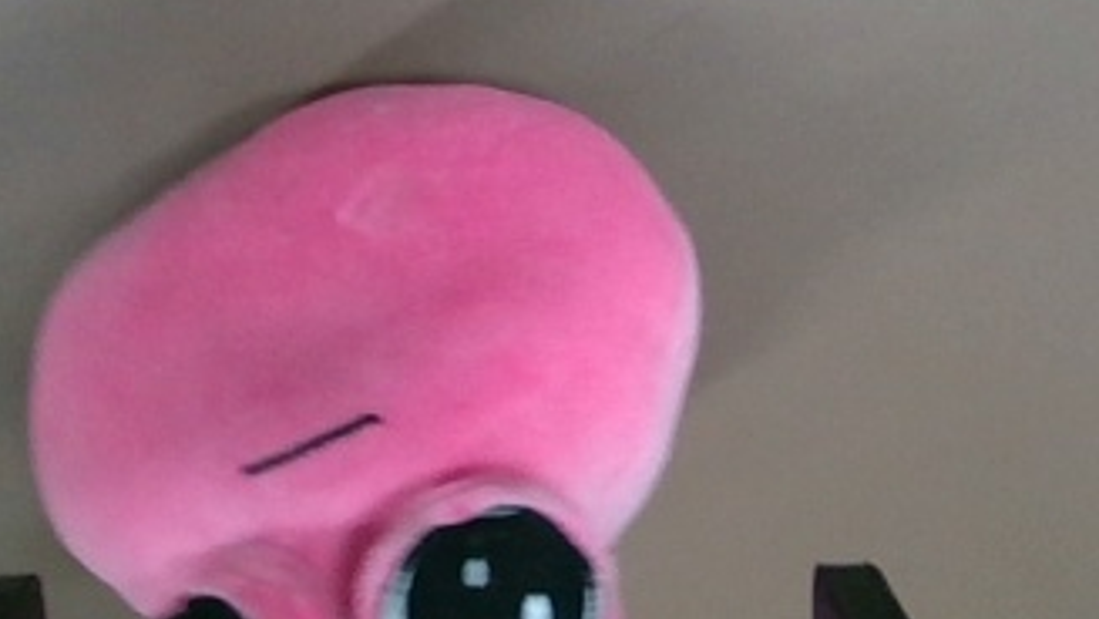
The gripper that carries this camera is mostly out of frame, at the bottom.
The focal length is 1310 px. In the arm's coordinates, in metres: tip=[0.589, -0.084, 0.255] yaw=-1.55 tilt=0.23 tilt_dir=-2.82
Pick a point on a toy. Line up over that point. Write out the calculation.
Toy: at (378, 354)
Spot straight below the gripper: (418, 87)
Offset right in the picture ≈ -0.011 m
Offset up in the picture ≈ -0.042 m
Picture right, in the arm's axes = (cos(yaw), sin(yaw)) = (cos(-1.55), sin(-1.55)) = (0.021, -1.000)
Picture up, in the arm's axes = (-sin(yaw), cos(yaw)) = (1.000, 0.021)
Move = offset right × picture right + offset up × picture up = -0.011 × (0.021, -1.000) + (-0.042) × (1.000, 0.021) = (-0.042, 0.010) m
New position = tip + move = (0.589, -0.084) + (-0.042, 0.010) = (0.547, -0.074) m
Distance to move = √((-0.042)² + 0.010²) = 0.043 m
Already lined up (within 0.02 m)? 0.043 ≥ 0.02, so no
